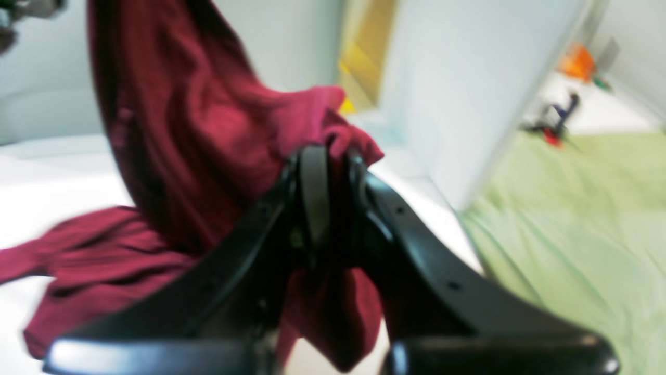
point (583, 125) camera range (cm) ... 75.9
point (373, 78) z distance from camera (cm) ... 67.7
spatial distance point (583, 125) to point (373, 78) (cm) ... 59.1
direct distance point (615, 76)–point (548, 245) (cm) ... 101.1
